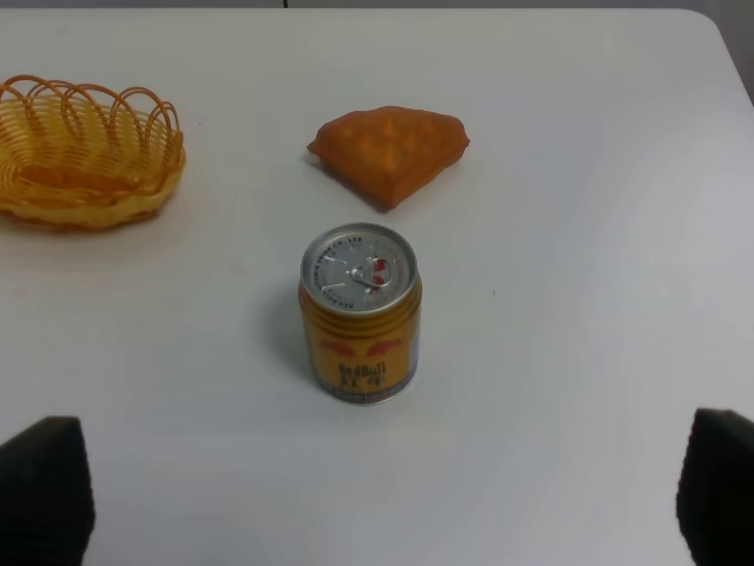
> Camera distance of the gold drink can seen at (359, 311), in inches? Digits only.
13.7
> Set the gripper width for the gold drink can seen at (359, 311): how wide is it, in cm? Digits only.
6.1
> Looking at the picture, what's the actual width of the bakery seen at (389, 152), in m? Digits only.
0.080
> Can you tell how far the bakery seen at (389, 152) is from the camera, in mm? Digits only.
487
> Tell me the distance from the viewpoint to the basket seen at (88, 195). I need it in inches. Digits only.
19.6
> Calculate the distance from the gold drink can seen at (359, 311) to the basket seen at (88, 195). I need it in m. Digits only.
0.255
